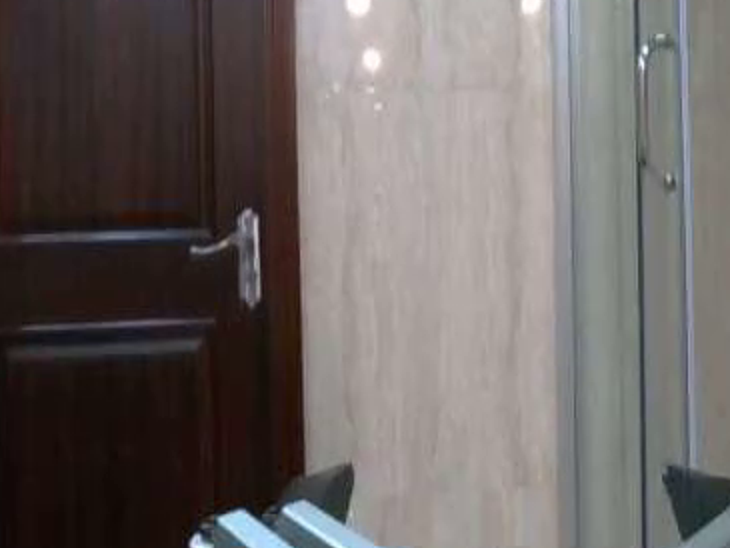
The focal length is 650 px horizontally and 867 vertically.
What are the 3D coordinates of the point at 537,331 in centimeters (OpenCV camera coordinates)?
(35.5, 8.7, 129.2)

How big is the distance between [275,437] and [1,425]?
571 mm

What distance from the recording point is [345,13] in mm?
1311

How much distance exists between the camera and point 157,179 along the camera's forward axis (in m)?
1.43

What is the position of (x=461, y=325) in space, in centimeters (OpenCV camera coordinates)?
(19.8, 7.6, 130.0)

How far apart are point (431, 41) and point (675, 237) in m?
0.63

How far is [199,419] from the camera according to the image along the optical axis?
1423 mm

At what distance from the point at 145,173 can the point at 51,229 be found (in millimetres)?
202

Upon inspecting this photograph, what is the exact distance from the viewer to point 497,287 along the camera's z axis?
1.30 m

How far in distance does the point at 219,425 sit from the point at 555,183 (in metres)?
0.79

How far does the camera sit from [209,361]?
1421 millimetres

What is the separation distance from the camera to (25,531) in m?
1.44

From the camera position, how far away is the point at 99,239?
1.43 meters

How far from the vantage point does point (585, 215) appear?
49.58 inches

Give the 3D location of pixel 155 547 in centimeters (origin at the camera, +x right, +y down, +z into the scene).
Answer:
(-42.3, 42.3, 143.2)

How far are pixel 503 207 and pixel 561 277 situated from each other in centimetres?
15.9

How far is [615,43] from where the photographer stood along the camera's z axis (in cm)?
126.0

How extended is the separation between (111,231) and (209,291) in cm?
21.5
